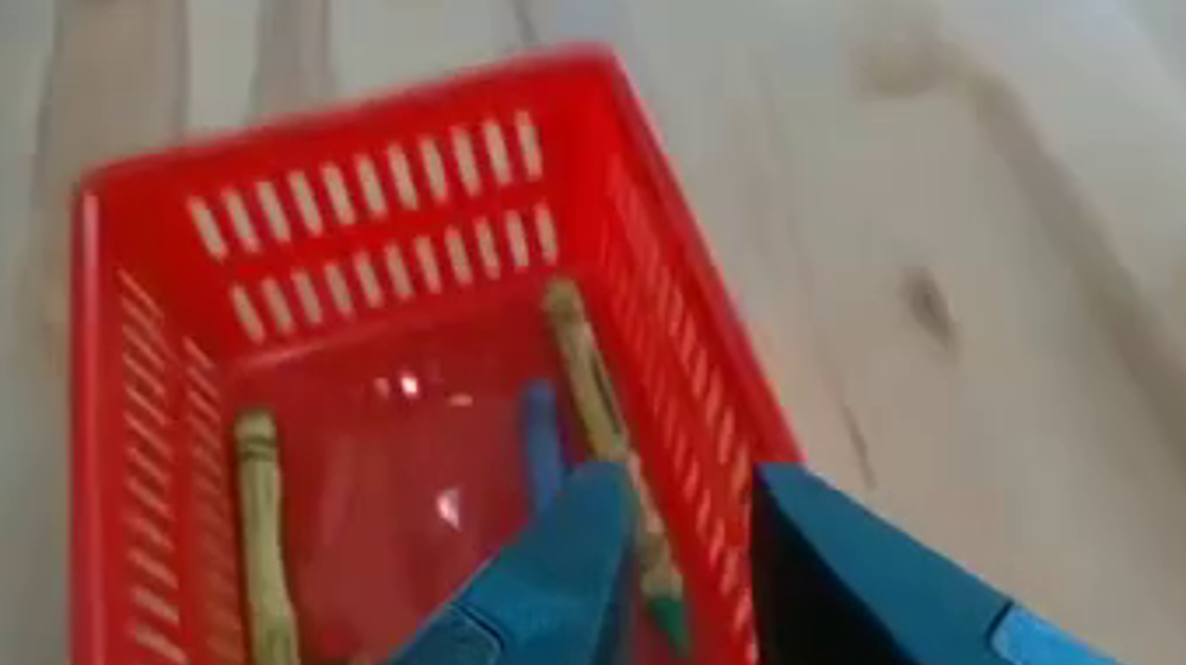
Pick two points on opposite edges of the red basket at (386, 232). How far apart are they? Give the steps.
Actual size ≈ 11.9 cm
Edge pixels: (71, 444), (795, 444)
Size in the image = 795 − 71 = 724 px
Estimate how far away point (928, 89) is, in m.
0.30
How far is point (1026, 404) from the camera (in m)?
0.24
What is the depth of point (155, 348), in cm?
22.7
